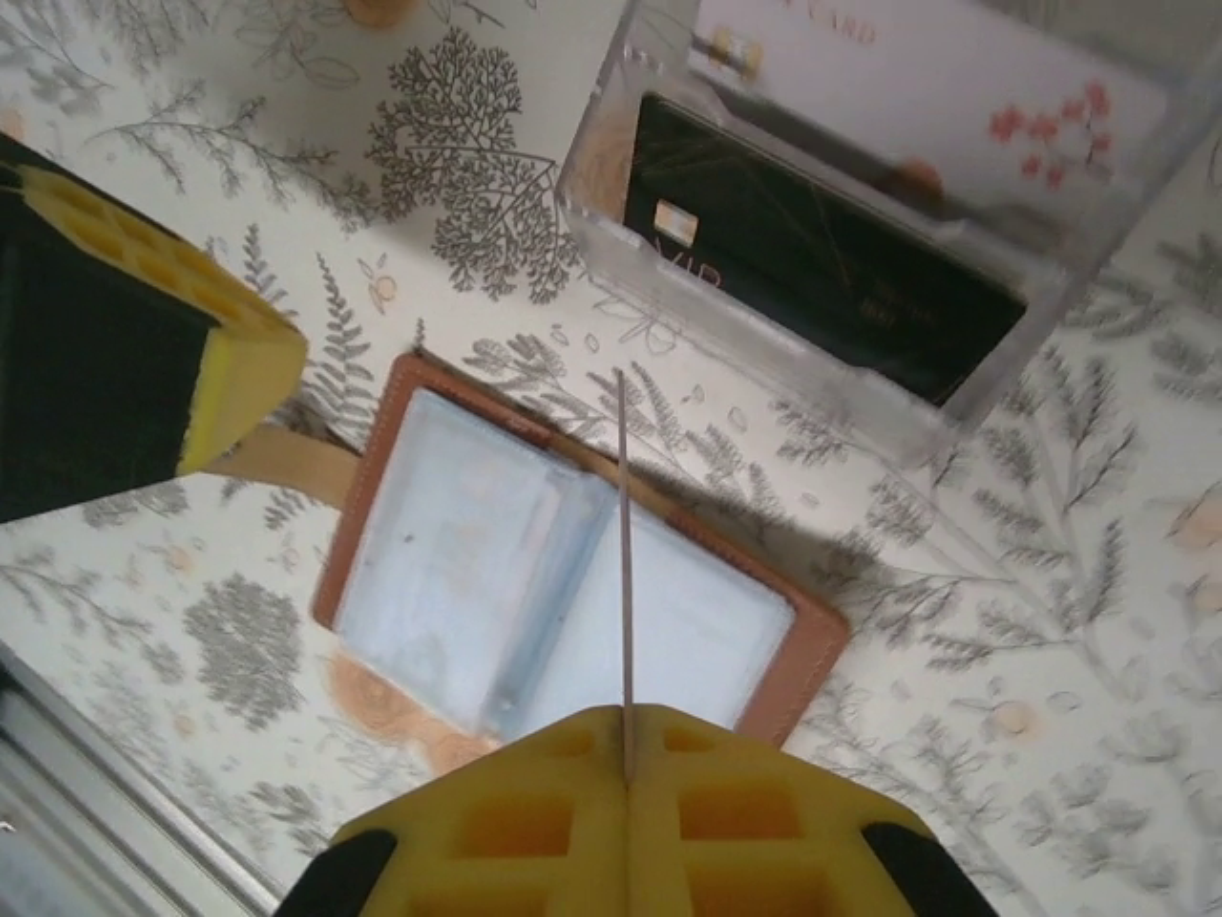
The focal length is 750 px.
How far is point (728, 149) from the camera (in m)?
0.153
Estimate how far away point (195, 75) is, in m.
0.248
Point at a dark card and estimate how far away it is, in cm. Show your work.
Location: (799, 253)
Edges: (634, 160), (982, 356)
Apparent size = √((982 - 634)² + (356 - 160)²) = 399 px
Real size ≈ 8.7 cm
Depth = focal length × real size / apparent size = 750 × 8.7 / 399 = 16.4 cm
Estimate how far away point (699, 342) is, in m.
0.201
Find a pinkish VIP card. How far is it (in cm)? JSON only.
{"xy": [982, 106], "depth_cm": 13.5}
